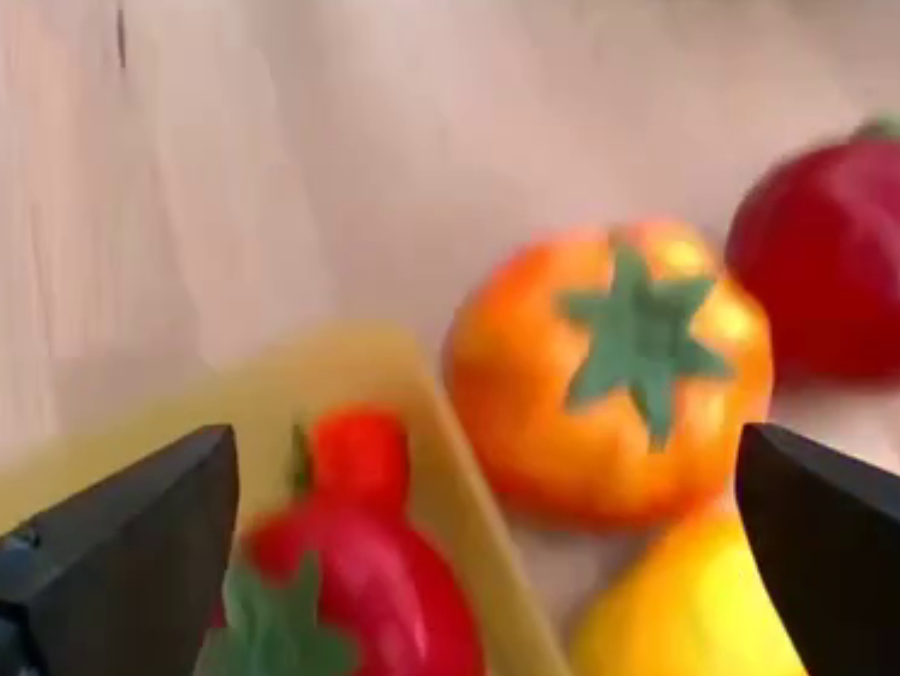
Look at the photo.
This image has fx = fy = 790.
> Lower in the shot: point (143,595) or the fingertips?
point (143,595)
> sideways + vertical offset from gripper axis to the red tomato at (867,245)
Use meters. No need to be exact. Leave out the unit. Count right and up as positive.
[0.10, 0.01]
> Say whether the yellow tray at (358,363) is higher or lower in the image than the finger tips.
higher
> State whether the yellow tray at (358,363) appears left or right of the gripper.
left
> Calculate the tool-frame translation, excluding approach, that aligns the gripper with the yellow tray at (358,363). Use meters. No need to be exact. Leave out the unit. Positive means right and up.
[-0.02, -0.02]
